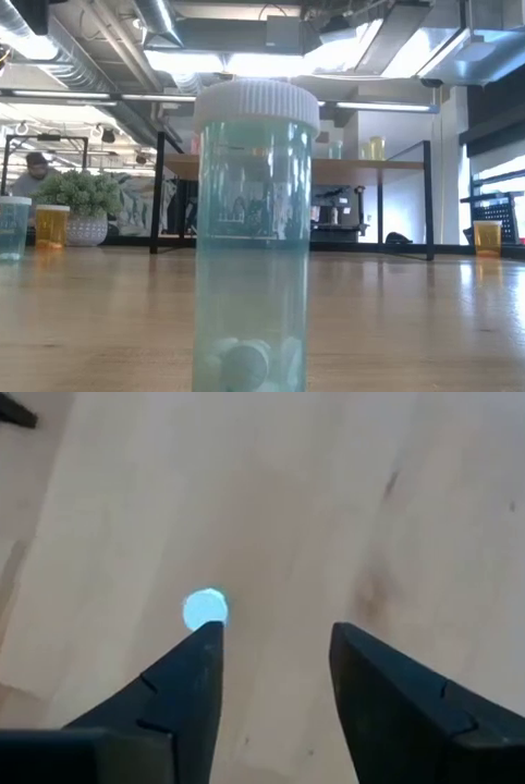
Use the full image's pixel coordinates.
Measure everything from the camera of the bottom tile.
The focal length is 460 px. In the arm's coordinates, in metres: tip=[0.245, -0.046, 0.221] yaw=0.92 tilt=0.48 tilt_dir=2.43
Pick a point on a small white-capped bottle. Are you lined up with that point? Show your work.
Small white-capped bottle: at (205, 609)
Where the gripper would land: (240, 635)
Offset right in the image ≈ -0.023 m
Offset up in the image ≈ 0.017 m
Image right, in the arm's axes = (cos(yaw), sin(yaw)) = (cos(0.92), sin(0.92)) = (0.606, 0.796)
Image up, in the arm's axes = (-sin(yaw), cos(yaw)) = (-0.796, 0.606)
Move = offset right × image right + offset up × image up = -0.023 × (0.606, 0.796) + 0.017 × (-0.796, 0.606) = (-0.027, -0.008) m
New position = tip + move = (0.245, -0.046) + (-0.027, -0.008) = (0.218, -0.054) m
Distance to move = √((-0.027)² + (-0.008)²) = 0.028 m
Lined up (within 0.02 m)? 0.028 ≥ 0.02, so no
